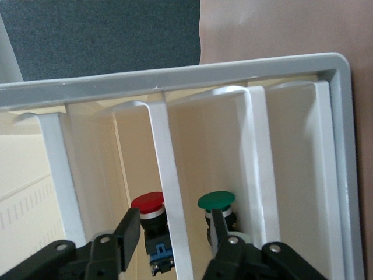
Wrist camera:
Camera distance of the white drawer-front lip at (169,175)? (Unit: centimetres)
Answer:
Close to 15.7 cm.
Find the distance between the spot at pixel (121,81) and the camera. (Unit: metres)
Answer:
About 0.139 m.
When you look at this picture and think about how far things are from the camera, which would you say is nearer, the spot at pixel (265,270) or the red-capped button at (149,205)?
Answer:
Looks like the spot at pixel (265,270).
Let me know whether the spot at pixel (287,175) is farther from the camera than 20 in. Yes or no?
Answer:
No.
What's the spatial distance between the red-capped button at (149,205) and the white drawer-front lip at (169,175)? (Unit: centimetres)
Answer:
Roughly 7.4 cm.
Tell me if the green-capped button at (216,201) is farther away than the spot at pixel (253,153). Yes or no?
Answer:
Yes.
